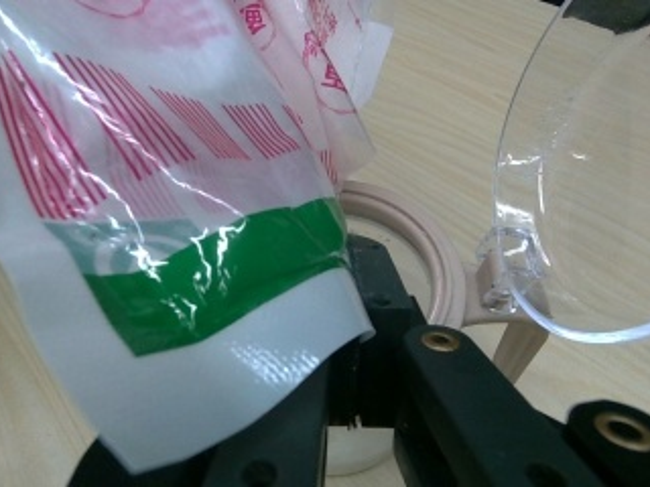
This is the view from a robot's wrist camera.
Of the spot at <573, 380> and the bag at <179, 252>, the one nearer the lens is the bag at <179, 252>.
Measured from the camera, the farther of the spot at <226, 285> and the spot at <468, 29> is the spot at <468, 29>.
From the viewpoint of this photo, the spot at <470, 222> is 26.6 cm away.
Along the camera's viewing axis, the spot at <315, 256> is 7.6 cm out.
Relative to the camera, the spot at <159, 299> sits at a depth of 6.0 cm.
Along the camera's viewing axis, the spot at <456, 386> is 6.3 cm out.
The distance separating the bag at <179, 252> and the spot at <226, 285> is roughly 0.8 cm.
